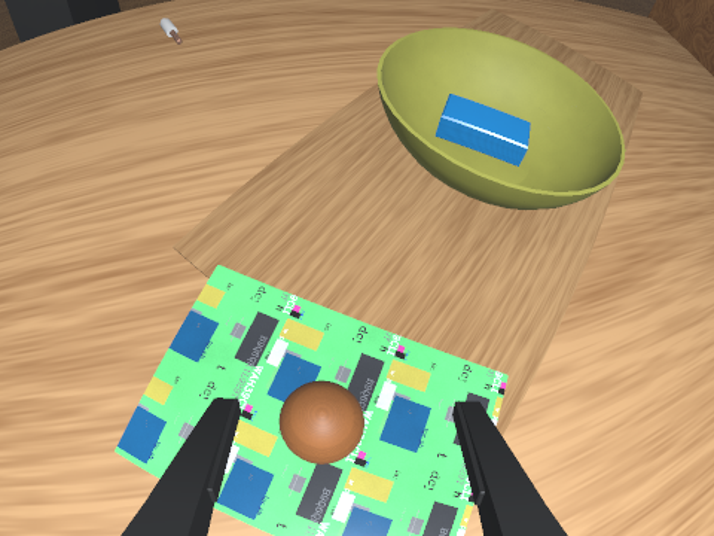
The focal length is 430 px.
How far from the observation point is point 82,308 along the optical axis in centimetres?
24.0

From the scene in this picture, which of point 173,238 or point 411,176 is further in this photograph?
point 411,176

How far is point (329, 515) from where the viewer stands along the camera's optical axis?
0.614 feet

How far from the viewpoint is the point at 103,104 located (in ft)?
1.114

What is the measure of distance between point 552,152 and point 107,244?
35.5 centimetres

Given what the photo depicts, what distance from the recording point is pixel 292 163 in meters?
0.313

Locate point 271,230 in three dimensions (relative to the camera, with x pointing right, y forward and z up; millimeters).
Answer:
(-56, 280, 25)

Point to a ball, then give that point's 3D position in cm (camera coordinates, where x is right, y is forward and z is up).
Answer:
[322,422], at (-1.5, 17.4, -6.5)

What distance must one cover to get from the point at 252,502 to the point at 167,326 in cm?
11.5

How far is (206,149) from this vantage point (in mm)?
316

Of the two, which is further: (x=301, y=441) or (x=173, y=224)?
(x=173, y=224)

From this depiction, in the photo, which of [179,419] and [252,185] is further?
[252,185]

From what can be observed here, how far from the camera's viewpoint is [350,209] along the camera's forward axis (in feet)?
0.968

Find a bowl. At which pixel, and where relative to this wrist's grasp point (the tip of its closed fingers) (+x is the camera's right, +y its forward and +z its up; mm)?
[515, 87], offset (147, 223, 208)

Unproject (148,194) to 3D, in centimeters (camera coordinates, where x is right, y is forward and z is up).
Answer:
(-15.4, 29.0, 5.4)

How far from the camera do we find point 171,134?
323 mm

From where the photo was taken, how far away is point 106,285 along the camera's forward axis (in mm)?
250

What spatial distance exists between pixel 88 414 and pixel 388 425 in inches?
6.78

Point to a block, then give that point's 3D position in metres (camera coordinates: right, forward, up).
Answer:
(484,130), at (0.097, 0.310, 0.105)

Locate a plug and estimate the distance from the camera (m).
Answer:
(170, 30), 0.395 m

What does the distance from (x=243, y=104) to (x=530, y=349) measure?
297 mm

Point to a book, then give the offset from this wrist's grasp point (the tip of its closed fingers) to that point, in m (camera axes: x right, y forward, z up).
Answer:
[284,353], offset (-0.036, 0.100, -0.003)
